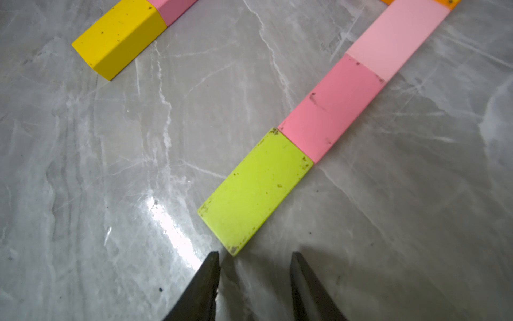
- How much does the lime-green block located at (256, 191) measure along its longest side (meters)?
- about 0.060 meters
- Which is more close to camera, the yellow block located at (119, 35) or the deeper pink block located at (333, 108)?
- the deeper pink block
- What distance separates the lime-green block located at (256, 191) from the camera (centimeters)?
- about 9.5 centimeters
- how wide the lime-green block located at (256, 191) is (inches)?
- about 1.2 inches
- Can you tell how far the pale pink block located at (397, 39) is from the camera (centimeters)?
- about 10.6 centimeters
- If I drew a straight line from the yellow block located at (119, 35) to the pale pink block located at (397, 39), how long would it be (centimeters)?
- about 18.2 centimeters
